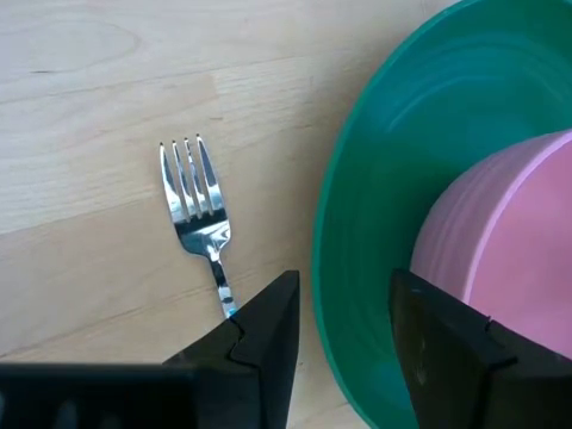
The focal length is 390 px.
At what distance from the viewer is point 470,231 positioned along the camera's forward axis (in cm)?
15.5

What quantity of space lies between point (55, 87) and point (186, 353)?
5.27 inches

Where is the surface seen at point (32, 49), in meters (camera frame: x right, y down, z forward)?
(-0.093, -0.061, 0.144)

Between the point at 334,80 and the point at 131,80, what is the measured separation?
0.090 meters

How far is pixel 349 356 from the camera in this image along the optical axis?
197 mm

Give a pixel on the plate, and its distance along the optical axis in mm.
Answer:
(392, 155), 199 mm

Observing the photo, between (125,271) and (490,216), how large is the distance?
15.2 cm

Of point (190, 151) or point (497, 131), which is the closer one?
point (190, 151)

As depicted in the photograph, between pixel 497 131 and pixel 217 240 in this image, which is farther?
pixel 497 131

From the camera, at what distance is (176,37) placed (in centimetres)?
16.0

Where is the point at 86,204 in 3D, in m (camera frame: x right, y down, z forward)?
(-0.080, -0.004, 0.158)

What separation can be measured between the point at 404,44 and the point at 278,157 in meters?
0.078

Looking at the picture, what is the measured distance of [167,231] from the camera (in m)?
0.170

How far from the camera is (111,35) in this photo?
152 millimetres

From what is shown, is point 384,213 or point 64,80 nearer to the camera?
point 64,80

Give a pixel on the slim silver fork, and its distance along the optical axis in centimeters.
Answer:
[196,205], 17.1 centimeters

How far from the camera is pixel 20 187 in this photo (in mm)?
150

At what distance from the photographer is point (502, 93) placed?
215 mm

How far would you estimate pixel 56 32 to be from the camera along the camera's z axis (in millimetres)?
146
